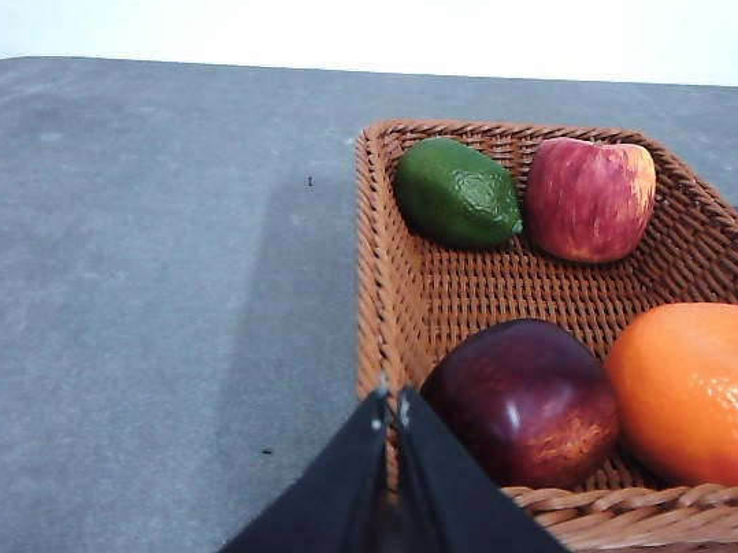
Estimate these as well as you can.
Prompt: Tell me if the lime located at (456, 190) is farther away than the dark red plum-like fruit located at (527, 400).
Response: Yes

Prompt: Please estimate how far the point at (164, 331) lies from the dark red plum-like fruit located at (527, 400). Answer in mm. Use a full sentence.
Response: The dark red plum-like fruit located at (527, 400) lies at a distance from the point at (164, 331) of about 197 millimeters.

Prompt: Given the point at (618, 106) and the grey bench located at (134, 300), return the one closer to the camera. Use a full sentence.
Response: Between the point at (618, 106) and the grey bench located at (134, 300), the one more in the foreground is the grey bench located at (134, 300).

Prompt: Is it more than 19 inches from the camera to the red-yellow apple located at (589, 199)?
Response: No

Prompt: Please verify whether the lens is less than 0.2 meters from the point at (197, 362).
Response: No

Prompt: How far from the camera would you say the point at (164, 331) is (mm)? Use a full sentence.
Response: The z-distance from the camera to the point at (164, 331) is 320 millimeters.

